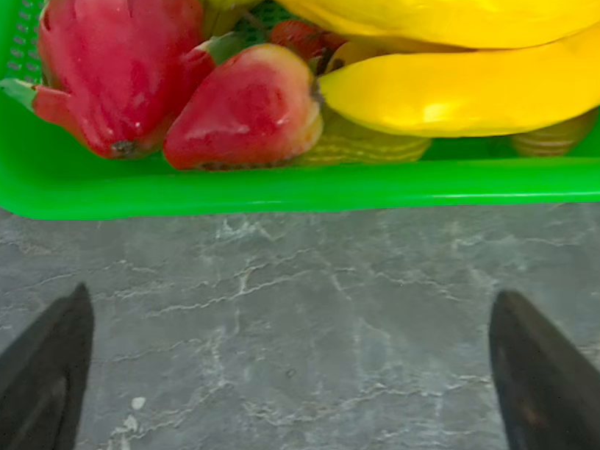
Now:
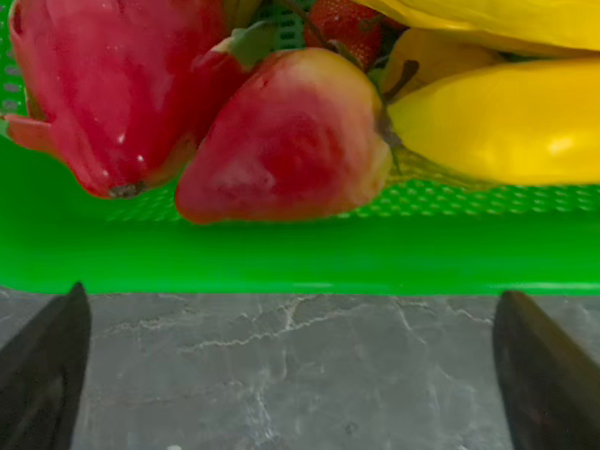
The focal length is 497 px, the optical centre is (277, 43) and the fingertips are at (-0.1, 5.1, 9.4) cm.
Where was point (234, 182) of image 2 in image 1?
[208, 131]
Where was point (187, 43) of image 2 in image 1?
[176, 43]
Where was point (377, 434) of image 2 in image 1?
[311, 377]
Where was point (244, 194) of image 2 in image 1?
[215, 139]
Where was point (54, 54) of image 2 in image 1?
[76, 43]
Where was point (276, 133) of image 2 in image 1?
[240, 94]
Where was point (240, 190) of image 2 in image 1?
[212, 136]
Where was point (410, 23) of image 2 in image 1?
[336, 30]
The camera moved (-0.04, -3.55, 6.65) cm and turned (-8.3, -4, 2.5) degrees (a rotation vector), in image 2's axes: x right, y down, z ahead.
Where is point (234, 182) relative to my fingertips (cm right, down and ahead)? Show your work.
Same point in image 1: (208, 131)
Lens distortion: small
With the camera's turn undone = (208, 131) rotated by (8.3, 4, -2.5) degrees = (246, 60)
Parallax in y = 60 - 182 = -122 px
Pixels from centre = 60 - 43 = 17 px
Depth = (focal length · move down - pixels from centre · move ahead) / parallax = (497 · (-3.55) - 17 · 6.65) / (-122) = (-1764.35 - 113.05) / (-122) = -1877.4 / (-122) = 15.4 cm
Right of the camera ≈ -1.3 cm
Down from the camera ≈ 4.0 cm
Offset = (right, down, depth) - fingertips = (-1.3, 4.0, 15.4) - (-0.1, 5.1, 9.4) = (-1.2, -1.1, 6.0) cm
Is that point where the fingertips would close? no
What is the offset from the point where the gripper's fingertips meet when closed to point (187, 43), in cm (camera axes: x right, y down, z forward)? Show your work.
Same point in image 1: (176, 43)
Lens distortion: small
With the camera's turn undone = (176, 43) rotated by (8.3, 4, -2.5) degrees = (209, -25)
Parallax in y = -25 - 43 = -68 px
Pixels from centre = -25 - 43 = -68 px
Depth = (focal length · move down - pixels from centre · move ahead) / parallax = (497 · (-3.55) - (-68) · 6.65) / (-68) = (-1764.35 - (-452.2)) / (-68) = -1312.15 / (-68) = 19.3 cm
Right of the camera = (x - centre x) · depth / focal length = (187 - 277) · 19.3 / 497 = -3.5 cm
Down from the camera = (y - centre y) · depth / focal length = (43 - 43) · 19.3 / 497 = 0.0 cm
Offset = (right, down, depth) - fingertips = (-3.5, 0.0, 19.3) - (-0.1, 5.1, 9.4) = (-3.4, -5.1, 9.9) cm
Is that point where the fingertips would close? no
